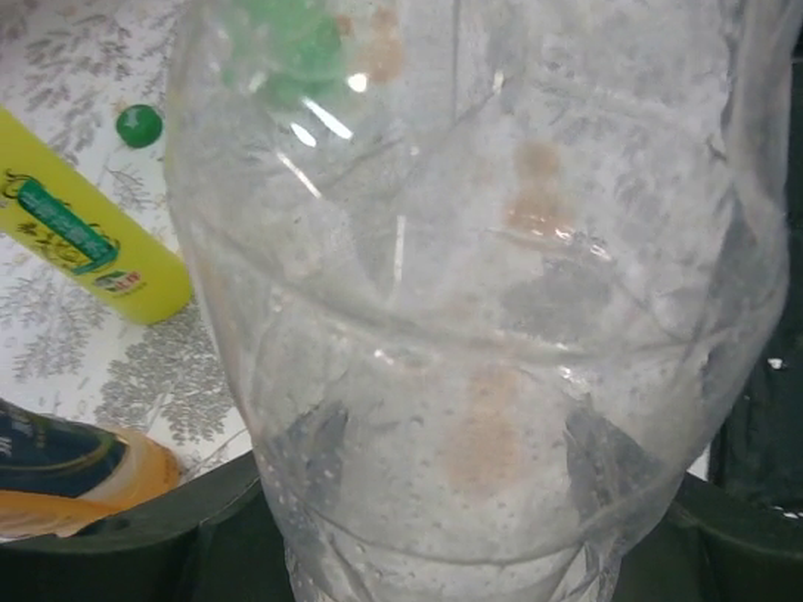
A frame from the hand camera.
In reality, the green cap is 1 in wide.
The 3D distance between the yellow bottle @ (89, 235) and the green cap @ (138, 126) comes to 6 in.
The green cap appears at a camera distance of 16 in.
